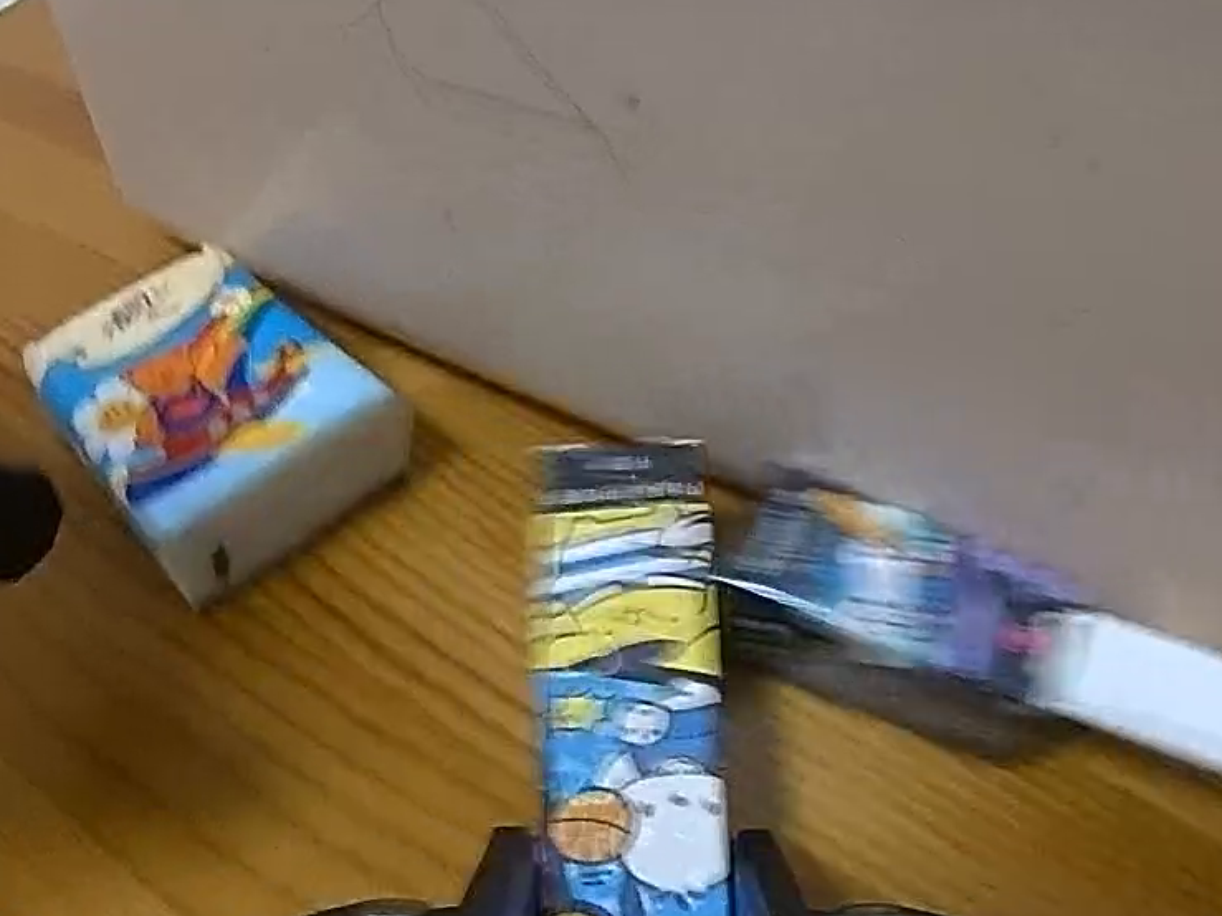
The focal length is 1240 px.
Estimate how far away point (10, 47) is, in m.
0.339
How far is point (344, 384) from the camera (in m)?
0.202
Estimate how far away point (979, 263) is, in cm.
13.9
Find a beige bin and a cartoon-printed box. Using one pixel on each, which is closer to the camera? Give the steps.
Beige bin: pixel (956, 76), depth ~ 12.1 cm
Cartoon-printed box: pixel (625, 614), depth ~ 15.2 cm
Compare the depths: 12.1 < 15.2
Answer: beige bin
